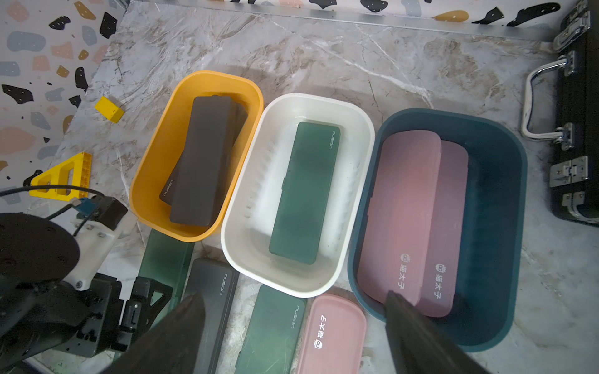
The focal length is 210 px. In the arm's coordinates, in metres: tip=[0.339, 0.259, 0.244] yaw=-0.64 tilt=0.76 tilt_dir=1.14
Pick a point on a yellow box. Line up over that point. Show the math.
Yellow box: pixel (202, 83)
Going straight down, the gripper lands at: (324, 269)
Offset right in the image ≈ -0.200 m
Offset up in the image ≈ 0.281 m
Image right, in the arm's axes = (cos(yaw), sin(yaw)) = (cos(-0.64), sin(-0.64)) = (0.802, -0.597)
Image up, in the arm's axes = (-sin(yaw), cos(yaw)) = (0.597, 0.802)
Move = offset right · image right + offset up · image up = -0.200 · (0.802, -0.597) + 0.281 · (0.597, 0.802) = (0.007, 0.345) m
New position = tip + move = (0.339, 0.259) + (0.007, 0.345) = (0.346, 0.604) m
Distance to move = √(0.007² + 0.345²) = 0.345 m
Lined up before the move (within 0.02 m)? 0.345 ≥ 0.02, so no
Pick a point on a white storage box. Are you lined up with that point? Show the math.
White storage box: pixel (296, 278)
Going straight down, the gripper lands at: (324, 269)
Offset right in the image ≈ -0.037 m
Offset up in the image ≈ -0.011 m
Image right, in the arm's axes = (cos(yaw), sin(yaw)) = (cos(-0.64), sin(-0.64)) = (0.802, -0.597)
Image up, in the arm's axes = (-sin(yaw), cos(yaw)) = (0.597, 0.802)
Move = offset right · image right + offset up · image up = -0.037 · (0.802, -0.597) + (-0.011) · (0.597, 0.802) = (-0.036, 0.013) m
New position = tip + move = (0.339, 0.259) + (-0.036, 0.013) = (0.303, 0.272) m
Distance to move = √((-0.036)² + 0.013²) = 0.038 m
Lined up (within 0.02 m)? 0.038 ≥ 0.02, so no
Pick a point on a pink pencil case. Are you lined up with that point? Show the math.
Pink pencil case: pixel (335, 326)
Going straight down, the gripper lands at: (324, 269)
Offset right in the image ≈ 0.013 m
Offset up in the image ≈ -0.066 m
Image right, in the arm's axes = (cos(yaw), sin(yaw)) = (cos(-0.64), sin(-0.64)) = (0.802, -0.597)
Image up, in the arm's axes = (-sin(yaw), cos(yaw)) = (0.597, 0.802)
Move = offset right · image right + offset up · image up = 0.013 · (0.802, -0.597) + (-0.066) · (0.597, 0.802) = (-0.029, -0.061) m
New position = tip + move = (0.339, 0.259) + (-0.029, -0.061) = (0.310, 0.198) m
Distance to move = √((-0.029)² + (-0.061)²) = 0.068 m
Lined up (within 0.02 m)? 0.068 ≥ 0.02, so no
